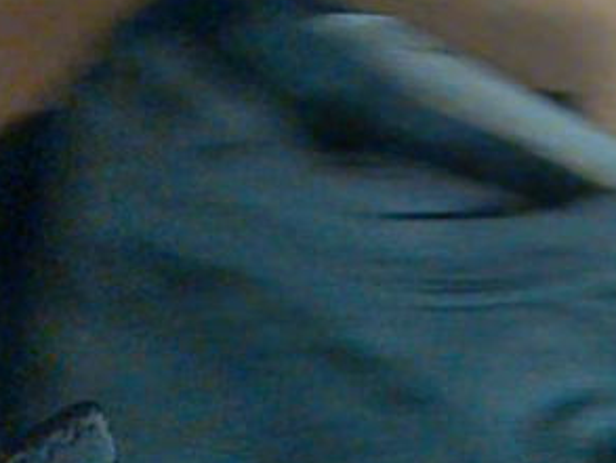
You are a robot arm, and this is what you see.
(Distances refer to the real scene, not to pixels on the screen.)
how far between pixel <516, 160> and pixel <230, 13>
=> 13.2 cm
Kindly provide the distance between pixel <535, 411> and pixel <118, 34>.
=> 22.4 cm
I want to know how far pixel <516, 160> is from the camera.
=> 27.1 cm
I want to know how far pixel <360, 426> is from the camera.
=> 26.5 cm
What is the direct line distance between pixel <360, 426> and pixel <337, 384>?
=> 1.9 cm
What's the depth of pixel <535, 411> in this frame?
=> 27.3 cm
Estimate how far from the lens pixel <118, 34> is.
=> 28.1 cm
